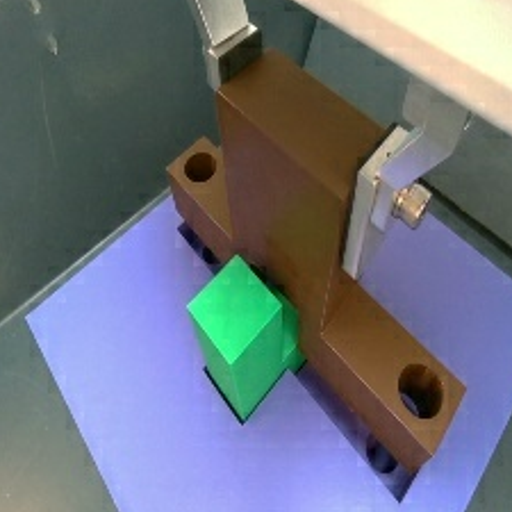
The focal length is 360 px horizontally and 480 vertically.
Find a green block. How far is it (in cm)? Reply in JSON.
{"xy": [240, 321], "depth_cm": 15.2}
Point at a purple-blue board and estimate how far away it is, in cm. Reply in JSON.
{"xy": [117, 340], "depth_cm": 20.8}
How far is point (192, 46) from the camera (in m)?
0.31
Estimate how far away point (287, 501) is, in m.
0.17
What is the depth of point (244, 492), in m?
0.17
